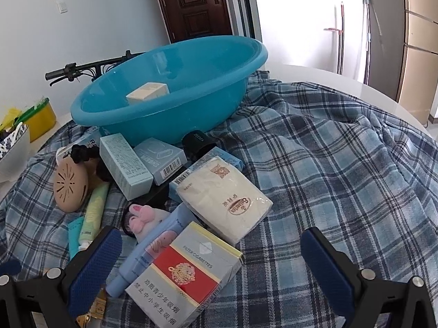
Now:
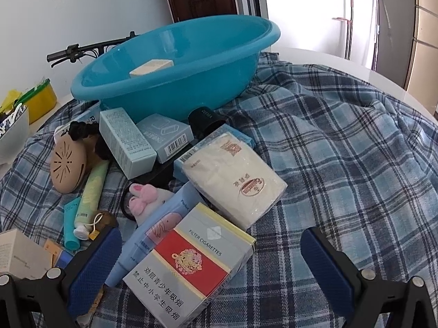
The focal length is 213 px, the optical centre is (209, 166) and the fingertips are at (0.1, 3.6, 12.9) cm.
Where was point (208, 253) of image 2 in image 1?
[200, 266]
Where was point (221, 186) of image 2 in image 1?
[211, 206]
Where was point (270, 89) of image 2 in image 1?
[259, 110]
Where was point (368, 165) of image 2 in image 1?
[351, 180]
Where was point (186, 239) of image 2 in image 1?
[180, 254]
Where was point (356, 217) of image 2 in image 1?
[338, 229]
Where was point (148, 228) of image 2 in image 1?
[146, 244]
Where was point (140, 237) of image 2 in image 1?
[139, 253]
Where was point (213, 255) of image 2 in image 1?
[204, 268]
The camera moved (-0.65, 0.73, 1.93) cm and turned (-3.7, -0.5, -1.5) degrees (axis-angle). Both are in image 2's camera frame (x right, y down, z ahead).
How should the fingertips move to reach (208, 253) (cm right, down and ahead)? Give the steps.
In image 1: (200, 266)
Lens distortion: small
With the camera's turn undone = (200, 266) rotated by (3.7, 0.5, 1.5) degrees = (200, 249)
Shift in x = 200 - 208 = -8 px, too small to triangulate
Depth ≈ 13.7 cm
Right of the camera ≈ -0.1 cm
Down from the camera ≈ 6.0 cm
Offset = (right, down, depth) - fingertips = (-0.1, 6.0, 13.7) - (0.1, 3.6, 12.9) = (-0.2, 2.4, 0.8) cm
Is that point where the fingertips would close? no
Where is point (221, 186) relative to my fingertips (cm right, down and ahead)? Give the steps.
In image 1: (211, 206)
Lens distortion: small
With the camera's turn undone = (211, 206) rotated by (3.7, 0.5, 1.5) degrees = (212, 192)
Shift in x = 212 - 221 = -9 px, too small to triangulate
Depth ≈ 16.3 cm
Right of the camera = (x - centre x) × depth / focal length = (221 - 209) × 16.3 / 213 = 0.9 cm
Down from the camera = (y - centre y) × depth / focal length = (186 - 166) × 16.3 / 213 = 1.5 cm
Offset = (right, down, depth) - fingertips = (0.9, 1.5, 16.3) - (0.1, 3.6, 12.9) = (0.8, -2.1, 3.4) cm
Is that point where the fingertips would close? no
